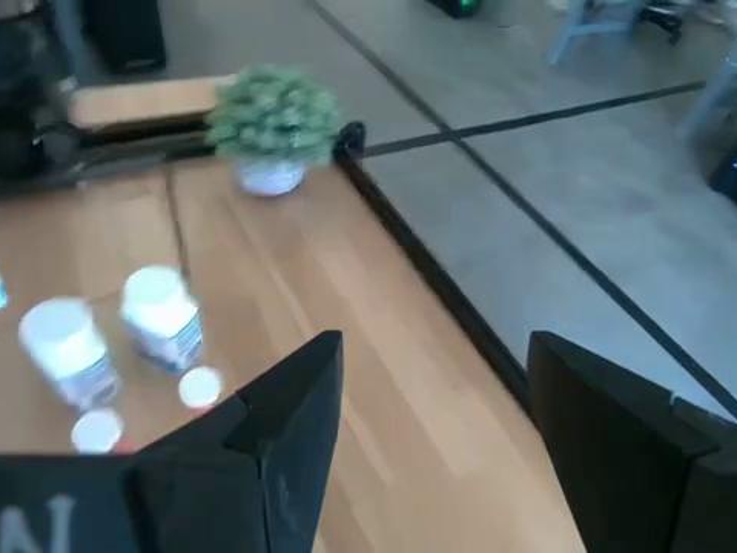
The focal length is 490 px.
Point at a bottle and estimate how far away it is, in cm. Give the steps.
Pixel: (160, 309)
Opposite edges: (132, 334), (195, 303)
Size in pixels = √((195 − 132)² + (334 − 303)²) = 70 px
True size ≈ 5.2 cm
Depth = focal length × true size / size in pixels = 490 × 5.2 / 70 = 36.4 cm
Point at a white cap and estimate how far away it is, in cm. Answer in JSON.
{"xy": [99, 429], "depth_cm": 30.4}
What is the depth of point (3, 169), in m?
0.55
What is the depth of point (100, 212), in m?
0.57
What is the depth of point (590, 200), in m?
2.29
